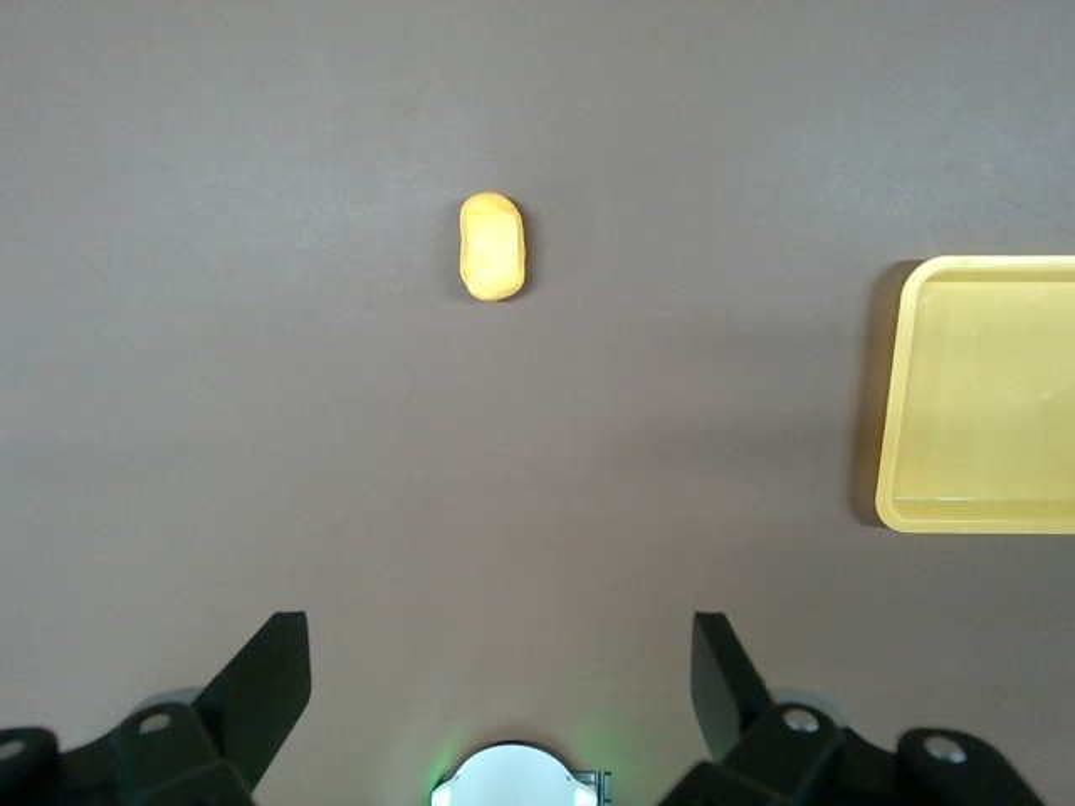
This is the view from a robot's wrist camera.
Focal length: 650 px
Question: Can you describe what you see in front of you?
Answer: I see a small, rounded yellow object lying on a plain greyish surface, with part of a shallow yellow tray at the right edge of the view. My two black gripper fingers are open at the bottom, with a white rounded part between them.

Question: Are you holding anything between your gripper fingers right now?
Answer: No, there is nothing between my gripper fingers.

Question: I need the width of the object located at (492, 247).
Answer: 0.058 metres

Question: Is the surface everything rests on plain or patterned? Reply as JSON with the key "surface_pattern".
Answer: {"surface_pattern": "plain"}

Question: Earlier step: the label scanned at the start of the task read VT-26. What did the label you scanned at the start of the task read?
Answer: The label read VT-26.

